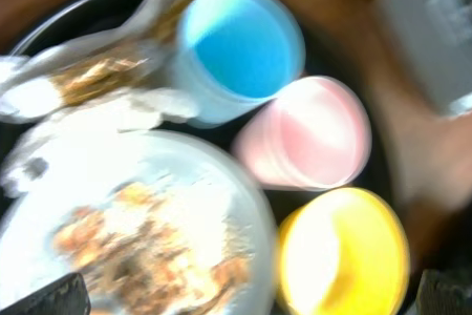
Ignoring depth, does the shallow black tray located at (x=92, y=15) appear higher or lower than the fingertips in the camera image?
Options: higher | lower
higher
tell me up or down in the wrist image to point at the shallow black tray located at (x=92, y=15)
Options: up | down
up
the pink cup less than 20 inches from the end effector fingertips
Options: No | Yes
Yes
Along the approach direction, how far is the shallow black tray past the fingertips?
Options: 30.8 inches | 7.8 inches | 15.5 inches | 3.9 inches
7.8 inches
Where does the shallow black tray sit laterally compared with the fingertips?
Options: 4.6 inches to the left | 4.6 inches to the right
4.6 inches to the left
